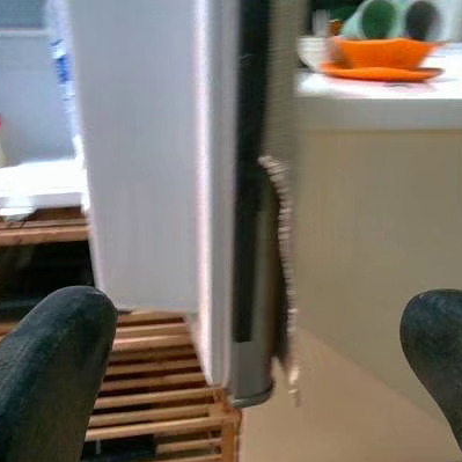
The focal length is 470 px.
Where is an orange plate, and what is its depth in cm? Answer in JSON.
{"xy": [356, 74], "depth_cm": 78.7}
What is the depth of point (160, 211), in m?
0.262
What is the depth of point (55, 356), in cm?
7.2
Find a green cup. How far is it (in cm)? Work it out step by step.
Pixel: (376, 20)
Opposite edges: (349, 19), (401, 19)
Apparent size = 401 − 349 = 52 px
Physical size ≈ 8.5 cm
Depth = focal length × physical size ÷ apparent size = 470 × 8.5 ÷ 52 = 76.8 cm
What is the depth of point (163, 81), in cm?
22.9
